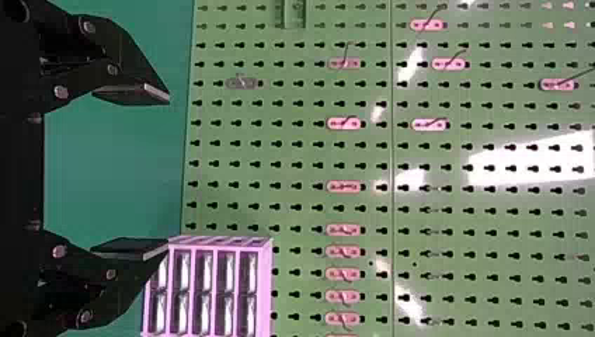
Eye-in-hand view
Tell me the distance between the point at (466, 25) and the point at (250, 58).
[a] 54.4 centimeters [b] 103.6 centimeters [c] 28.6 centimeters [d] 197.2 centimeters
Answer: a
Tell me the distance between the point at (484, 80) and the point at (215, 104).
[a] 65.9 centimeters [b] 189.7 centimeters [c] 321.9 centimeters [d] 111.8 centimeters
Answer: a
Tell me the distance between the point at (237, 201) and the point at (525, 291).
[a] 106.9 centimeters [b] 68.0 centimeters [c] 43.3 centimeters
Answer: b
